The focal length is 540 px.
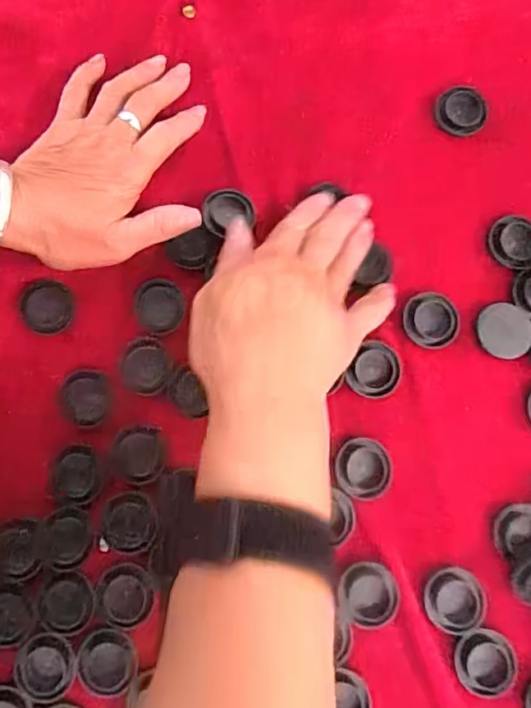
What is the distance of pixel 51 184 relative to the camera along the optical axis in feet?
0.937

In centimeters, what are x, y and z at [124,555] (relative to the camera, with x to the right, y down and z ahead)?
(-8.4, 11.0, 33.0)

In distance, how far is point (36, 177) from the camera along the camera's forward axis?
286 millimetres

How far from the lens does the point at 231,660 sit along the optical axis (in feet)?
0.705

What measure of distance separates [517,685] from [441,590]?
0.210 feet

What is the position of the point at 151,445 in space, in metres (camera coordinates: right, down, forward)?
(-0.069, 0.050, 0.327)

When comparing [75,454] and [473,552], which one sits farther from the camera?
[473,552]

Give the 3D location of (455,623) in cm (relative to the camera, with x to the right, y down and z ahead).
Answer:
(10.0, 14.2, 36.0)

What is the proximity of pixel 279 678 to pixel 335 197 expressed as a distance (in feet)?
0.783

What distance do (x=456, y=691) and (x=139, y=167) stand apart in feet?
1.125

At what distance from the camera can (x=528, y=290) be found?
14.19 inches

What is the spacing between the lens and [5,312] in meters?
0.312

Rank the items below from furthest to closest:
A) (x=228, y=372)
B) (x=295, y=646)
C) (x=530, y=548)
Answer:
(x=530, y=548)
(x=228, y=372)
(x=295, y=646)

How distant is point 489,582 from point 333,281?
19.6 centimetres

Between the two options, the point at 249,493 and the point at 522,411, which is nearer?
the point at 249,493

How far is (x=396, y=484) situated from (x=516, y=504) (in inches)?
2.70

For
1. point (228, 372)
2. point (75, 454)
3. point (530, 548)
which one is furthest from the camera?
point (530, 548)

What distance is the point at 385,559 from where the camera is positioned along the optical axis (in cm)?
35.6

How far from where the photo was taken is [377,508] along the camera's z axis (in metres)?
0.356

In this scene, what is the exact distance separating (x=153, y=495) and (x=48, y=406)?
0.264ft

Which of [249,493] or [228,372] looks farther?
[228,372]

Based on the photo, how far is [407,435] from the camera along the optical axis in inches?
14.14

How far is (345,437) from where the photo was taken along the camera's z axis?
0.349 metres
